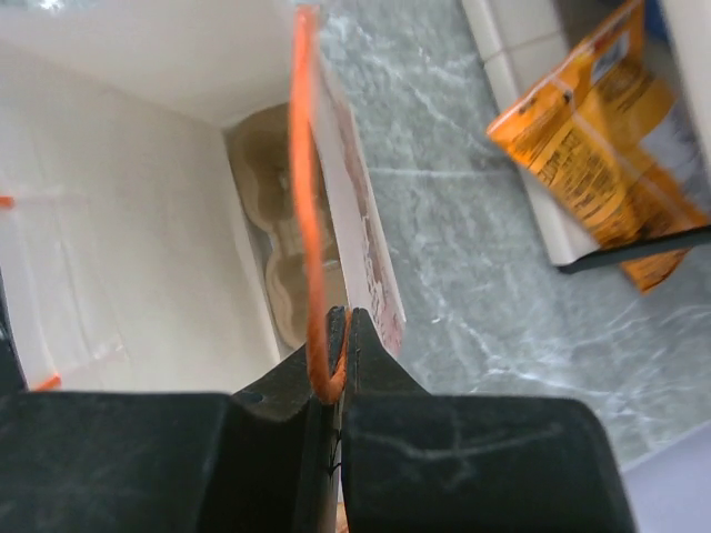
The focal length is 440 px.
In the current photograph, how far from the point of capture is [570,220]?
1.498 ft

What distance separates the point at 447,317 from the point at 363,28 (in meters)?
0.31

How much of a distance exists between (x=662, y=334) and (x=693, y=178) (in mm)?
196

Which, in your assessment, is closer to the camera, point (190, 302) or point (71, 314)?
point (71, 314)

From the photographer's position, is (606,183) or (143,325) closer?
(143,325)

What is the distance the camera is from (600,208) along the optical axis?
0.43 meters

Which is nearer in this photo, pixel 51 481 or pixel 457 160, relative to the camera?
pixel 51 481

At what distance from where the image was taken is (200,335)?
28.4 centimetres

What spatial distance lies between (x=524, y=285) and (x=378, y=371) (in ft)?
1.42

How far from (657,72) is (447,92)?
19.8cm

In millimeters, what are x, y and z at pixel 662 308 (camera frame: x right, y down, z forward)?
(361, 53, 522)

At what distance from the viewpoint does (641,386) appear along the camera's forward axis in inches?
20.55

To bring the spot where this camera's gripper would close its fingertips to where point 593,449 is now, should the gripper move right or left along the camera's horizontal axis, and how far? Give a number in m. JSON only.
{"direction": "right", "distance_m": 0.022}

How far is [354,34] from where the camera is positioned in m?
0.43

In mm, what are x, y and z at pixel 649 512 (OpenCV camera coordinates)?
(334, 291, 507)

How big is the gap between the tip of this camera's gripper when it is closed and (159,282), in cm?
16.6

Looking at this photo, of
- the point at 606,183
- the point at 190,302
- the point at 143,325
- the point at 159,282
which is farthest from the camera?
the point at 606,183

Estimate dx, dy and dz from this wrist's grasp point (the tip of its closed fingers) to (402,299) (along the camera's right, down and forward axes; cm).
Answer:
(4.6, 1.8, 30.8)

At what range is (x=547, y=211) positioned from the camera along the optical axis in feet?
1.51

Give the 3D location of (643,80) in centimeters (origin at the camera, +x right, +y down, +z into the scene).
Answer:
(26.5, -17.3, 40.9)

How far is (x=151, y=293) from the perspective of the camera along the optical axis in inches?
10.08

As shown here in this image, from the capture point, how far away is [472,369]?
18.78 inches

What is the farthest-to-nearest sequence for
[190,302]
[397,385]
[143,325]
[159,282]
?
[190,302], [159,282], [143,325], [397,385]

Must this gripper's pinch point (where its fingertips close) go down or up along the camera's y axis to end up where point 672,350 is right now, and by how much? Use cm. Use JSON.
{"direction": "down", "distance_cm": 8.7}

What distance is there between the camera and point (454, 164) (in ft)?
1.51

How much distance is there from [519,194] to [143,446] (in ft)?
1.61

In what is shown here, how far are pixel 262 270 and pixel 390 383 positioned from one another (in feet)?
1.04
